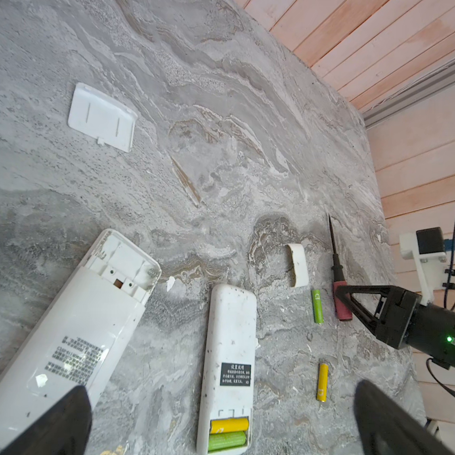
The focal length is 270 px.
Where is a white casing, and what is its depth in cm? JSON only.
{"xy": [71, 350], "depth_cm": 16.0}
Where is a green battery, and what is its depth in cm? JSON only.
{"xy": [314, 291], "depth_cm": 37.0}
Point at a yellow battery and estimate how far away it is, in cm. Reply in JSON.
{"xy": [233, 425], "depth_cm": 22.8}
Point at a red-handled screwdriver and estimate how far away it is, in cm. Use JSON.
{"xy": [344, 314], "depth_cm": 39.2}
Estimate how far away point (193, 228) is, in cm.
25.9
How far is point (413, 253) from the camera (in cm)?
33.6
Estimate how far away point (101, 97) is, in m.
0.216
